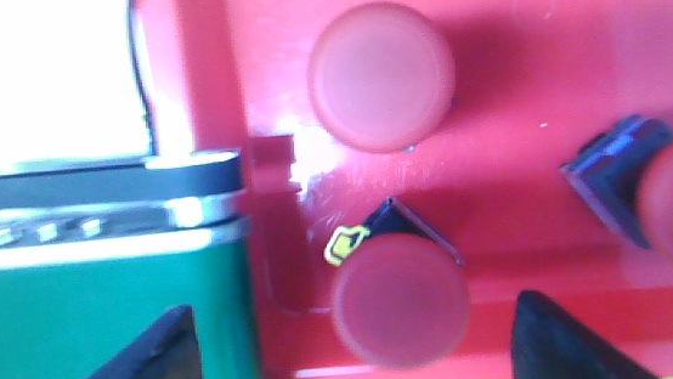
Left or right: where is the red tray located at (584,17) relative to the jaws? right
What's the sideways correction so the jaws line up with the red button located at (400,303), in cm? right by 1.0cm
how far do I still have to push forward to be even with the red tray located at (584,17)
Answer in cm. 12.7cm
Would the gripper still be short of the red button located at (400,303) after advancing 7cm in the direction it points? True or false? false
